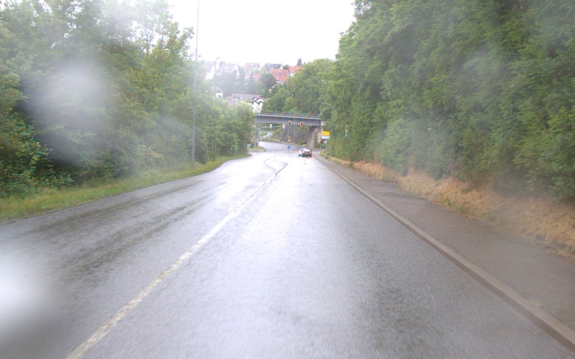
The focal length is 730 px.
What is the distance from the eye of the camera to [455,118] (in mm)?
25230

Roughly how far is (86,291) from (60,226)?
21.0 ft

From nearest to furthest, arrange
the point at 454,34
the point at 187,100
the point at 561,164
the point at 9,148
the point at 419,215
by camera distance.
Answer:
the point at 561,164, the point at 419,215, the point at 9,148, the point at 454,34, the point at 187,100

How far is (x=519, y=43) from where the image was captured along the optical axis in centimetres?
1884

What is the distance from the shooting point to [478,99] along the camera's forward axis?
20.9 metres

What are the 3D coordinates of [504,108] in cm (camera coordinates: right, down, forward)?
(580, -180, 1915)

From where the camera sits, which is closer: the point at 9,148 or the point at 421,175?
the point at 9,148

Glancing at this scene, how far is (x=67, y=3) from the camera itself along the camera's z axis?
930 inches

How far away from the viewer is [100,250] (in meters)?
11.0

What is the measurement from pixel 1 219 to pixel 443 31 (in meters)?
16.4

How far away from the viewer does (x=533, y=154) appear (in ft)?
52.4

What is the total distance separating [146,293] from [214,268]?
194 cm

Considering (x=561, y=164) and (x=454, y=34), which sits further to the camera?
(x=454, y=34)

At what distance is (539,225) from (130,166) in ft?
68.0

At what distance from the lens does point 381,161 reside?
46868 millimetres

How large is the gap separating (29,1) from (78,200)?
29.9 ft

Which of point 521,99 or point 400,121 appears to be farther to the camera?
point 400,121

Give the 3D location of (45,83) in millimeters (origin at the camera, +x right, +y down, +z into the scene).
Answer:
(-6986, -2671, 21386)

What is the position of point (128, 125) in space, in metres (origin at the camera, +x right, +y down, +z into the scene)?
(-6.49, -2.11, 30.15)

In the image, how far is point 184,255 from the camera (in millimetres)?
10623

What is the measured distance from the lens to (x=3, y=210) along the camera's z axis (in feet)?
50.4

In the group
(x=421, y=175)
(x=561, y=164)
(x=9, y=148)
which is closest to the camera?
(x=561, y=164)

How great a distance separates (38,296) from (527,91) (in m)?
12.8
